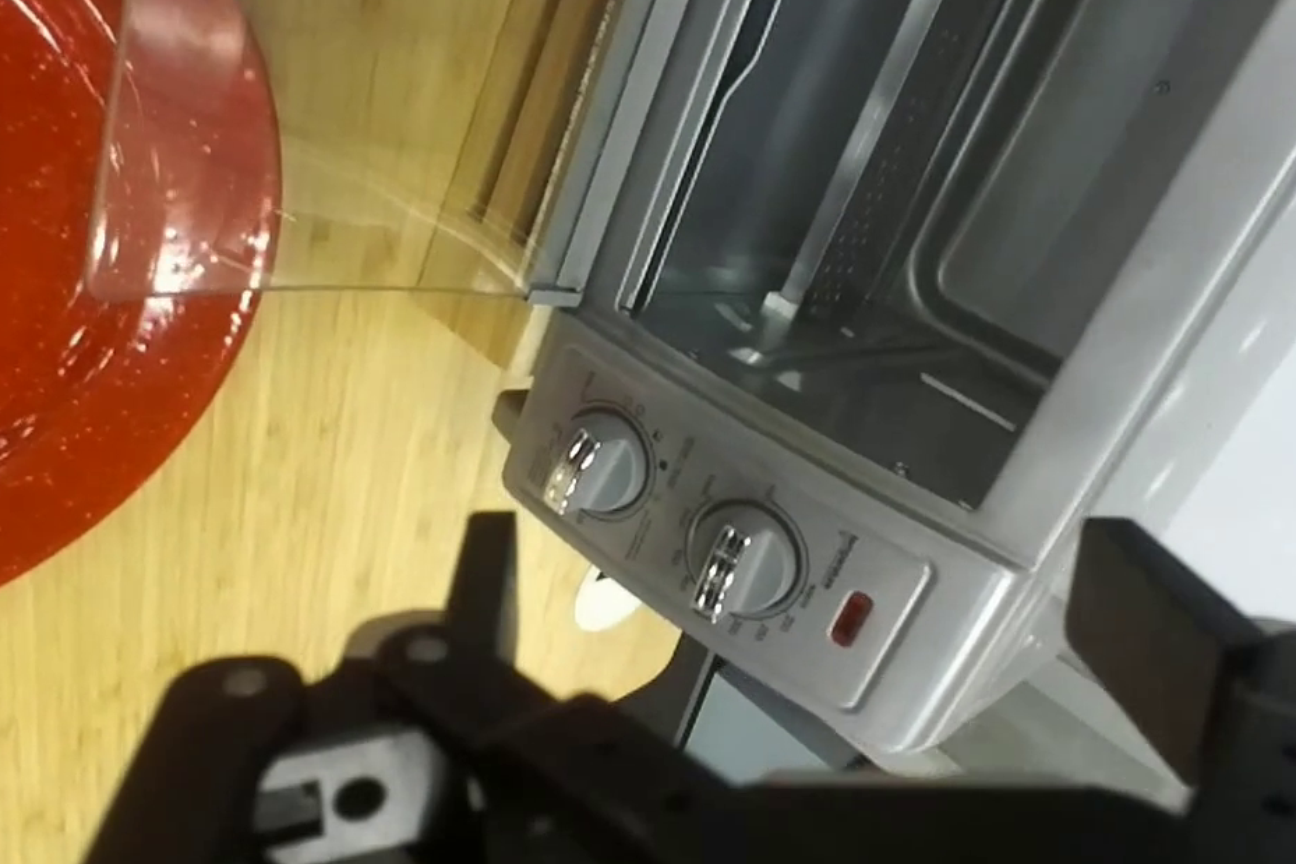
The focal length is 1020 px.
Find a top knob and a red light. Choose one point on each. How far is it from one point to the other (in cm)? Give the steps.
Top knob: pixel (596, 480), depth ≈ 35.8 cm
Red light: pixel (857, 606), depth ≈ 32.0 cm
Gap across the image ≈ 9.0 cm
Depth gap = 35.8 - 32.0 = 3.8 cm
Distance = sqrt(gap across the image^2 + depth gap^2) = sqrt(9.0^2 + 3.8^2) = 9.8 cm
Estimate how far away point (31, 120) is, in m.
0.28
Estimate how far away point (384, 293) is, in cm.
41.4
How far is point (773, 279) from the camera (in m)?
0.44
